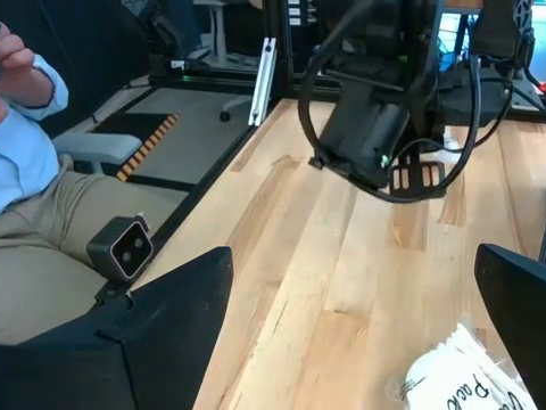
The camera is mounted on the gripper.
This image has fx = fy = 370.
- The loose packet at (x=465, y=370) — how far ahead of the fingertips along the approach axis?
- ~11 cm
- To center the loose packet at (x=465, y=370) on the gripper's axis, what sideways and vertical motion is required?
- right: 9 cm, then down: 15 cm
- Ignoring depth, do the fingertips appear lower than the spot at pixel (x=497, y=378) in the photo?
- no
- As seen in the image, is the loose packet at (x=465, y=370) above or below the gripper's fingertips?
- below
